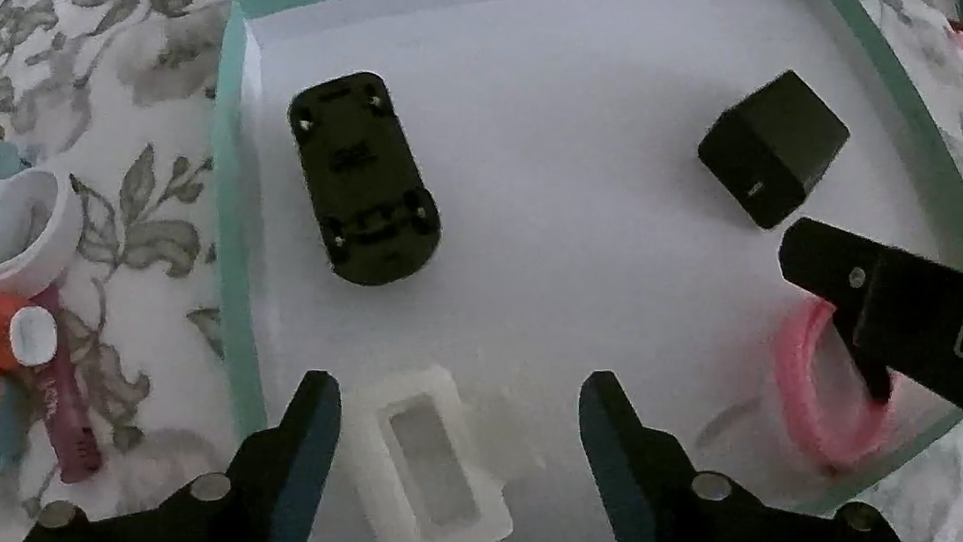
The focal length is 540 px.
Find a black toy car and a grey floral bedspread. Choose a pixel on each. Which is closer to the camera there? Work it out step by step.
Black toy car: pixel (364, 178), depth ~ 16.2 cm
Grey floral bedspread: pixel (124, 11), depth ~ 23.1 cm
Compare the depths: 16.2 < 23.1
Closer to the camera: black toy car
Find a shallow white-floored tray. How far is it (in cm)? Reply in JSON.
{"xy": [234, 204], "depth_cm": 16.8}
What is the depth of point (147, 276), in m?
0.179
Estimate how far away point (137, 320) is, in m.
0.173
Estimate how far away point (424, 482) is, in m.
0.133
